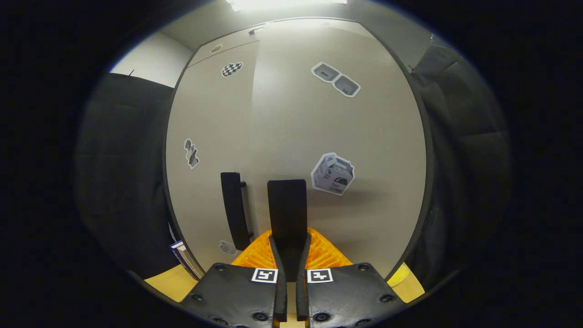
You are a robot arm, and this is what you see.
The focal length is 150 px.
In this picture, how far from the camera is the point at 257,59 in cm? 15.1cm
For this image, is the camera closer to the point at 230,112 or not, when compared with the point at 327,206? No
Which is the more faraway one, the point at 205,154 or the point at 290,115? The point at 205,154
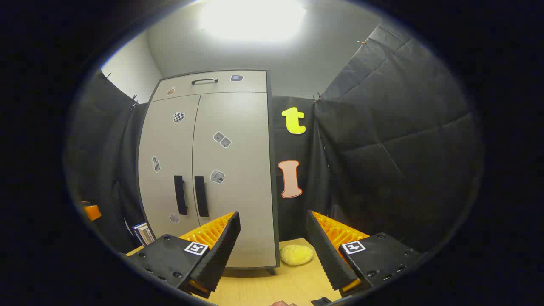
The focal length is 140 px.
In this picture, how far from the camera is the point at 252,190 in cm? 38.2cm
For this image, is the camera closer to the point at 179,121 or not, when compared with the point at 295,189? Yes
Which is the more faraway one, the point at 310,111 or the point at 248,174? The point at 310,111
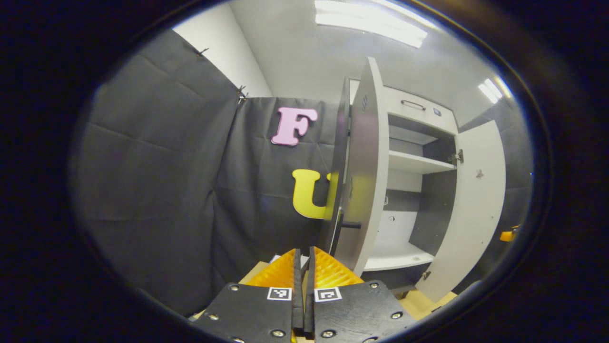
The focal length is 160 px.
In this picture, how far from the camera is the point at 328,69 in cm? 161.6cm
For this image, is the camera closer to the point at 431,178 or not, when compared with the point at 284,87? Yes
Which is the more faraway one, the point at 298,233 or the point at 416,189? The point at 298,233
